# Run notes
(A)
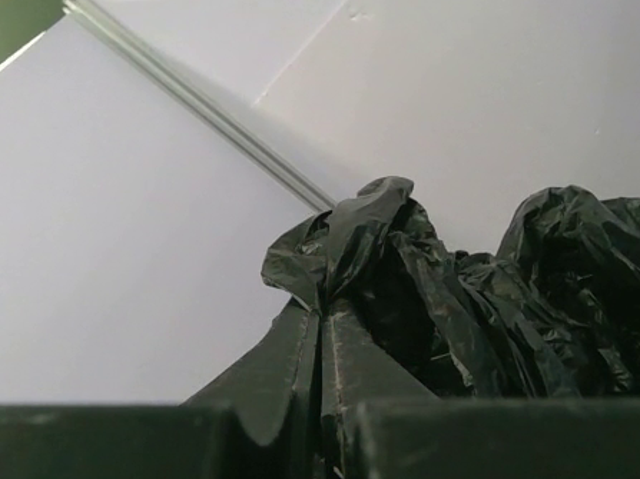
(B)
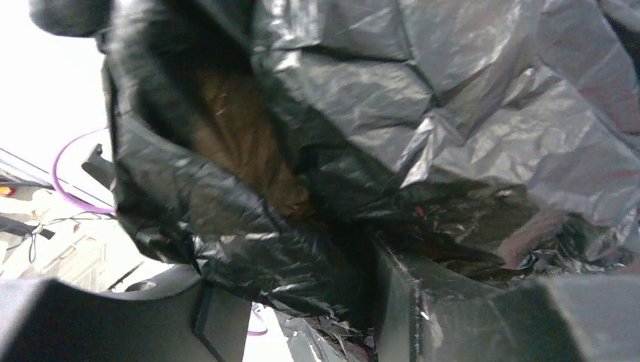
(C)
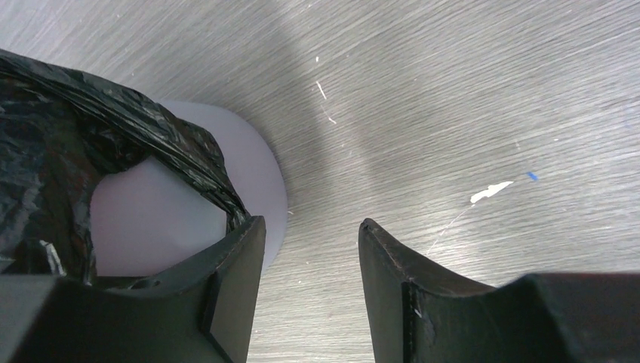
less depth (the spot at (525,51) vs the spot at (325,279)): The spot at (525,51)
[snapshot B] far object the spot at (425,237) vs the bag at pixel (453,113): The spot at (425,237)
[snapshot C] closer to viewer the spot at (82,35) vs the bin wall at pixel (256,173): The bin wall at pixel (256,173)
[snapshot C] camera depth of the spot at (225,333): 8.5 cm
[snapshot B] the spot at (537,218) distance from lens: 8.8 cm
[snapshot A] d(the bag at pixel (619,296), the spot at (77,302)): 83.5 cm
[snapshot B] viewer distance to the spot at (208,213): 7.5 cm
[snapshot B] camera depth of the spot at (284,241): 8.0 cm
